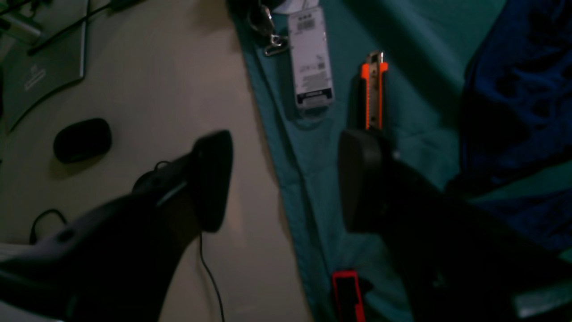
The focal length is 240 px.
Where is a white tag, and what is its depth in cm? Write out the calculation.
Pixel: (310, 58)
Edge pixels: (291, 60), (328, 55)
Size in the image = sqrt((328 - 291)^2 + (60 - 55)^2) = 37 px
True size: about 4.8 cm
Depth = focal length * true size / size in the image = 240 * 4.8 / 37 = 31.1 cm
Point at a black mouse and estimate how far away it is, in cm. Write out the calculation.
Pixel: (82, 139)
Edge pixels: (76, 123), (88, 158)
Size in the image = sqrt((88 - 76)^2 + (158 - 123)^2) = 37 px
True size: about 6.7 cm
Depth = focal length * true size / size in the image = 240 * 6.7 / 37 = 43.5 cm
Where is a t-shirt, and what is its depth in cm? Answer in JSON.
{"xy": [518, 98], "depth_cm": 24.5}
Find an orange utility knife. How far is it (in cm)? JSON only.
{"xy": [373, 94], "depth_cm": 28.7}
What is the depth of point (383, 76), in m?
0.287
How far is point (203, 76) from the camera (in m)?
0.373
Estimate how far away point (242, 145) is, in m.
0.343
